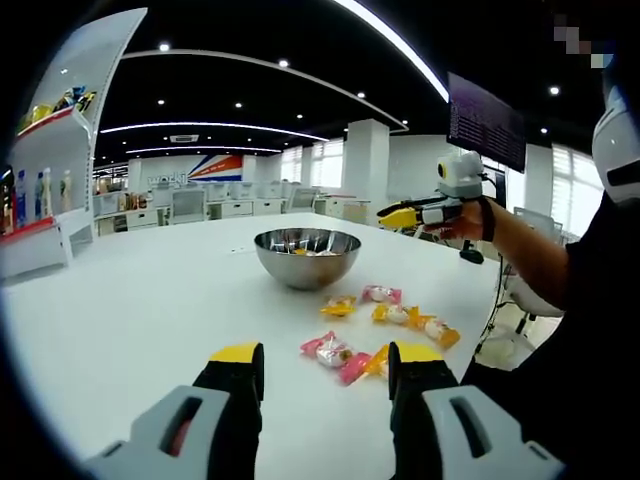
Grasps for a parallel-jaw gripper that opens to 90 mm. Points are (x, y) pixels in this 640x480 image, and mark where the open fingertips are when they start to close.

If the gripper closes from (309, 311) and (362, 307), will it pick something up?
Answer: Yes

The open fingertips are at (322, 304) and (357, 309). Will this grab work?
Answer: Yes

